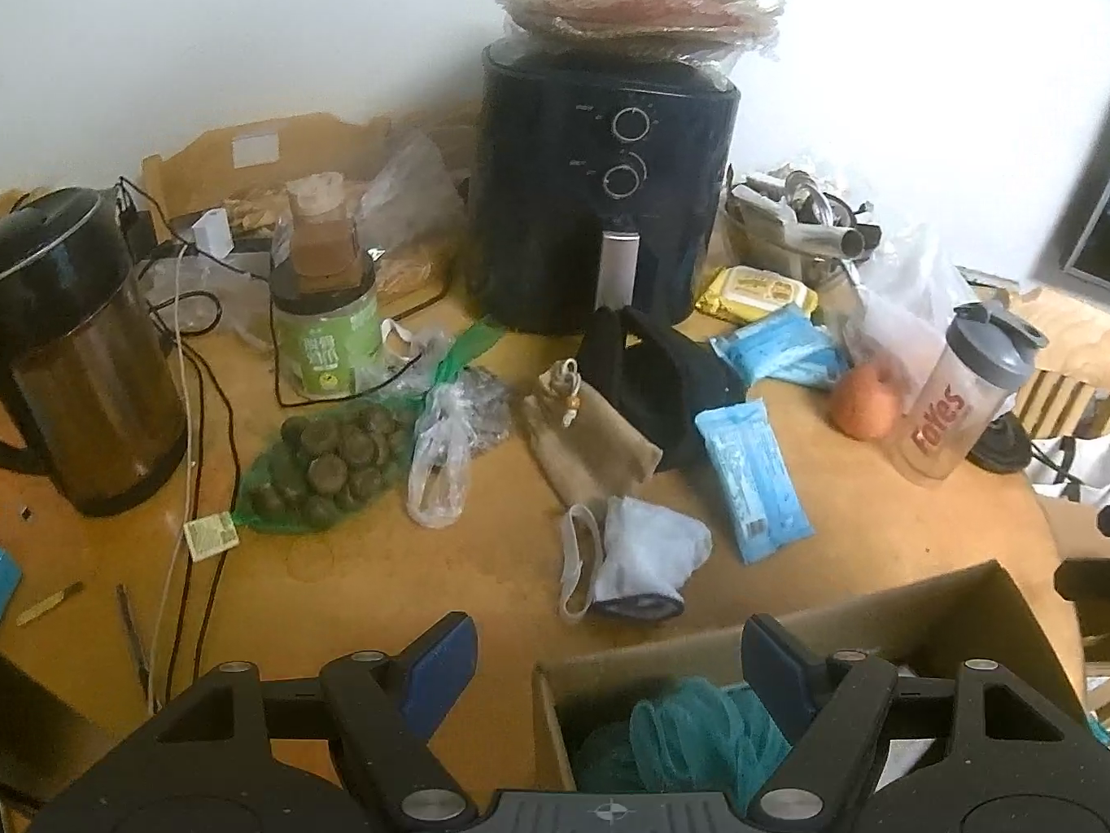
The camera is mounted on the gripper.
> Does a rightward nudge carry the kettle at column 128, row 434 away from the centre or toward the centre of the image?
Toward the centre.
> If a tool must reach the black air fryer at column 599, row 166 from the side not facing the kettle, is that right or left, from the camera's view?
Right.
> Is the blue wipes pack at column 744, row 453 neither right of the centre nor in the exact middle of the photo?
No.
